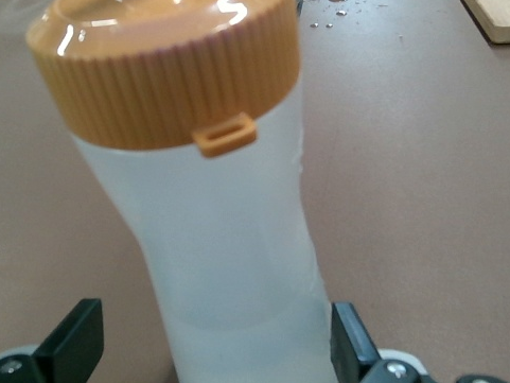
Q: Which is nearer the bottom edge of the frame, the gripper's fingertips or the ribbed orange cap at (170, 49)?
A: The gripper's fingertips
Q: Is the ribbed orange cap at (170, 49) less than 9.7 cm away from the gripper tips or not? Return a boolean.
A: False
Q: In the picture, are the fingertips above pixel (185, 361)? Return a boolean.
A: True
